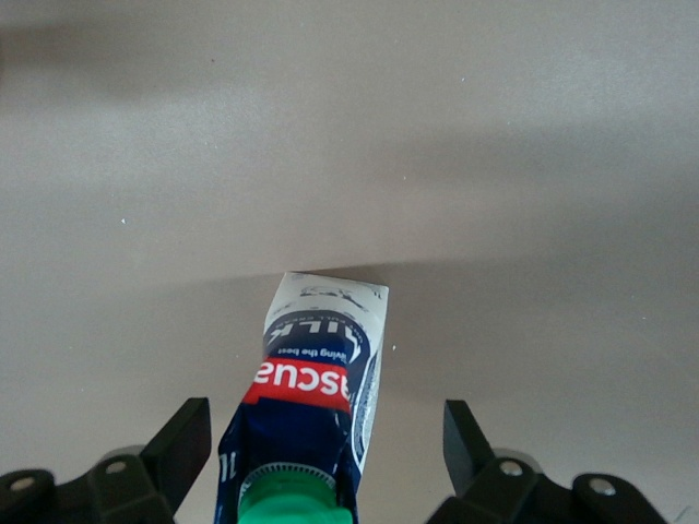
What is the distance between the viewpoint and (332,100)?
27.1 centimetres

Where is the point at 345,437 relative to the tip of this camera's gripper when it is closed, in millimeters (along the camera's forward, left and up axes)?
(-24, -8, 6)

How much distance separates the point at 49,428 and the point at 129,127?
260 mm

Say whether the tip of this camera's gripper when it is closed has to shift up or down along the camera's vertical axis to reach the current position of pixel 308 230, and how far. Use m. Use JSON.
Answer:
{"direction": "up", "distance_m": 0.087}

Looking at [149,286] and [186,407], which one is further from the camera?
[149,286]

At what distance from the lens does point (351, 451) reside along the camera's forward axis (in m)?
0.144

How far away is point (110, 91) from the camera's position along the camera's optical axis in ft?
0.887

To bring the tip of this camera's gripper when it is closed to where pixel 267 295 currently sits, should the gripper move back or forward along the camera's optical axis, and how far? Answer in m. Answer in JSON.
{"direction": "forward", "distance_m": 0.147}

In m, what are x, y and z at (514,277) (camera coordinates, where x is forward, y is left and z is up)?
(0.305, -0.117, -0.008)

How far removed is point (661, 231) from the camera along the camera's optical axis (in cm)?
29.4

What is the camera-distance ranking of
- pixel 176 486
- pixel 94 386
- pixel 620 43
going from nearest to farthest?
pixel 176 486
pixel 620 43
pixel 94 386

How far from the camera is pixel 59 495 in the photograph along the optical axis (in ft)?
0.343

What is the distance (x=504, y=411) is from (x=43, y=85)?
40.2cm

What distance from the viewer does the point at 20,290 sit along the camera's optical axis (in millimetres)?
312

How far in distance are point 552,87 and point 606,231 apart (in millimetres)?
106

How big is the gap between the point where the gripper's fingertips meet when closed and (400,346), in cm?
16.4

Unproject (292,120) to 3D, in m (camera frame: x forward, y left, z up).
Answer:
(0.275, 0.040, 0.095)

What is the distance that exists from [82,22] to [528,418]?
420mm

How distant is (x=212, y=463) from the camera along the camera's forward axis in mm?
361

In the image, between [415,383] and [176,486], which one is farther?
[415,383]

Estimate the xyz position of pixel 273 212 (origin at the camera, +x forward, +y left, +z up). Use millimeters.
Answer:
(293, 55, 38)

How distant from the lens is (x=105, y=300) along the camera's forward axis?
1.030 ft

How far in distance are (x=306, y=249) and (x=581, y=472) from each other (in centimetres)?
29.9

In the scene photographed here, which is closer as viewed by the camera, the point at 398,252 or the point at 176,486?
the point at 176,486

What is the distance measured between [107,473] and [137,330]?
24.0 cm

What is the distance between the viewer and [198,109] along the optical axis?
10.75 inches

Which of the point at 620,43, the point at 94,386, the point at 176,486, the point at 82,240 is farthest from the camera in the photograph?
the point at 94,386
